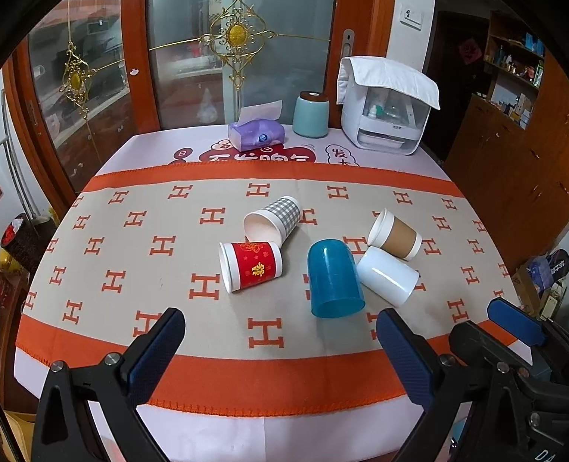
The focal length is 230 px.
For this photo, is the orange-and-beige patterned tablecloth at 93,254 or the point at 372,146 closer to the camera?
orange-and-beige patterned tablecloth at 93,254
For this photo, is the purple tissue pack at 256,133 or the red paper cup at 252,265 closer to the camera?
red paper cup
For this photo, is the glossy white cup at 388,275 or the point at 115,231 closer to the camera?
glossy white cup at 388,275
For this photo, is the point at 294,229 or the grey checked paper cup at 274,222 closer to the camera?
grey checked paper cup at 274,222
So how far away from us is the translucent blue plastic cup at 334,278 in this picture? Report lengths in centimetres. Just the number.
29.2
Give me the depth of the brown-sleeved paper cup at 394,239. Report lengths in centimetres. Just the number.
35.6
